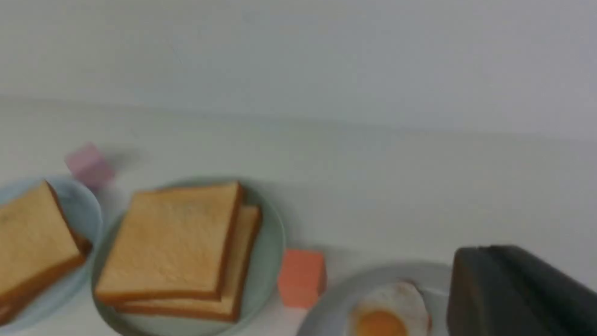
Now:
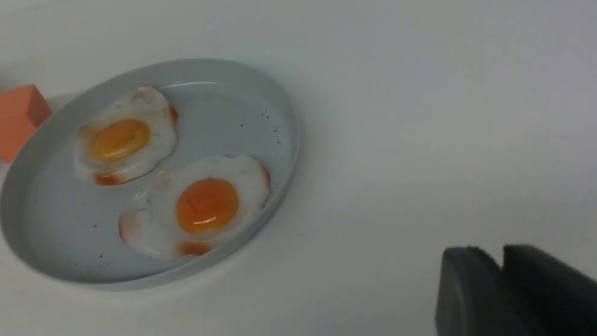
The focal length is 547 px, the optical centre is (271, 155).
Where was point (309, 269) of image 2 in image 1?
out of view
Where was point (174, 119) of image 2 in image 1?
[429, 331]
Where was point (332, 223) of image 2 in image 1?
out of view
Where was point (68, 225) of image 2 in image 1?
out of view
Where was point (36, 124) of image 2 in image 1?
[318, 291]
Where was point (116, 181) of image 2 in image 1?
out of view
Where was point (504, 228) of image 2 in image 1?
out of view
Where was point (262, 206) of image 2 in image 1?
out of view
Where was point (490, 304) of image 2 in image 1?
on the gripper
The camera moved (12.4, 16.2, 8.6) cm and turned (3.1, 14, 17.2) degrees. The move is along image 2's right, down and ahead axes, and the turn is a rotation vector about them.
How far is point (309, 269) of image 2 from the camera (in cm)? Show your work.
Match in image 1: out of view, so can't triangulate
Depth by eye: about 28.1 cm
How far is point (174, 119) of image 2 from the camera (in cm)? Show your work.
Match in image 1: (429, 331)
Lens distortion: small
With the camera's turn undone = (429, 331) rotated by (-3.1, -14, -17.2) degrees = (342, 321)
Parallax in y = 321 - 119 = 202 px
Pixels from centre = 321 - 155 = 166 px
Depth = (focal length * move down - pixels from centre * move ahead) / parallax = (547 * 16.2 - 166 * 8.6) / 202 = (8861.4 - 1427.6) / 202 = 7433.8 / 202 = 36.8 cm
